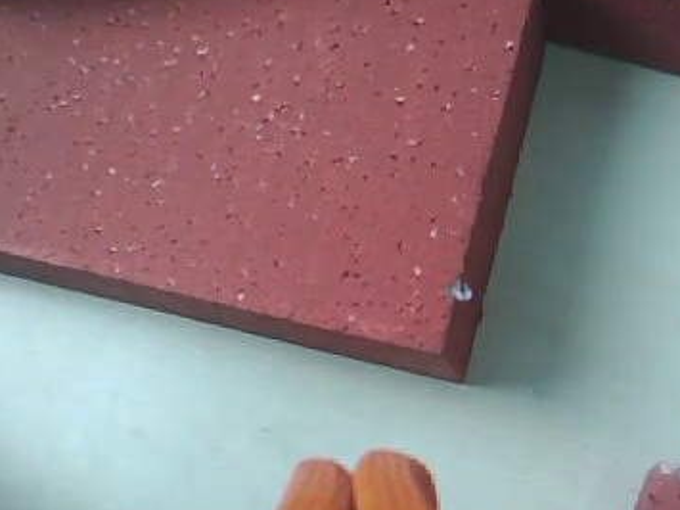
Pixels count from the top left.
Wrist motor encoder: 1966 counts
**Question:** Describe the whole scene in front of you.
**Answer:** A large reddish slab with light and dark speckles lies on a pale, slightly green surface, and a small shiny spot sits near its corner. Parts of other reddish objects show at the top right and bottom right. Two rounded orange fingertips, probably your gripper's, reach in from the bottom.

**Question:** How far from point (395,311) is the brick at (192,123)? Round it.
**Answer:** Straight line: 9 centimeters.

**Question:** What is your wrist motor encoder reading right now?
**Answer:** My wrist motor encoder reads 1966 counts.

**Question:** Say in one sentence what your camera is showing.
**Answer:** A flat reddish block speckled with light and dark spots rests on a pale greenish surface, with two orange fingertips at the bottom edge.

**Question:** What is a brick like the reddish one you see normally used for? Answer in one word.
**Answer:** Building

